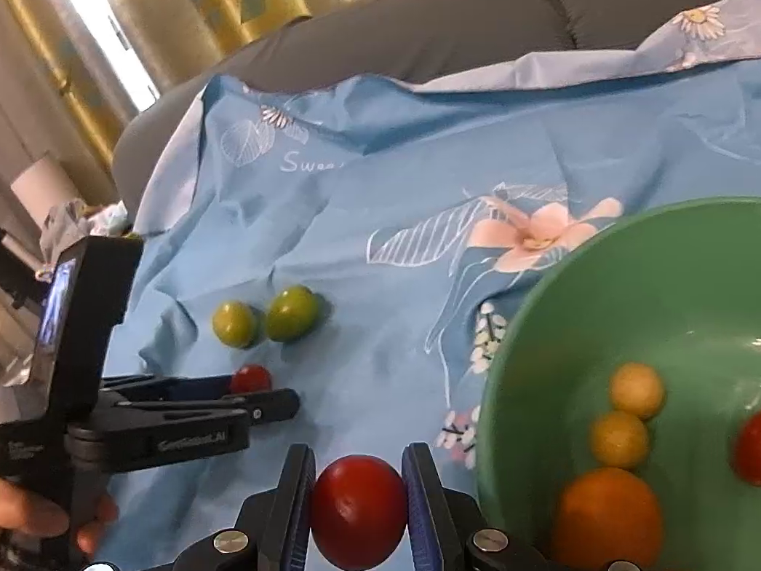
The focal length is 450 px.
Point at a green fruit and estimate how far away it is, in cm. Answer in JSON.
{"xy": [293, 312], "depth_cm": 31.5}
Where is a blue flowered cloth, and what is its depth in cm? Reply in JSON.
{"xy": [475, 181], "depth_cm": 38.0}
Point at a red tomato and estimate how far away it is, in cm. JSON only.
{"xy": [358, 497], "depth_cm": 10.2}
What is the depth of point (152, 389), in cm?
25.5
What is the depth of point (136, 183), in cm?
68.5
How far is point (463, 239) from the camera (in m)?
0.291
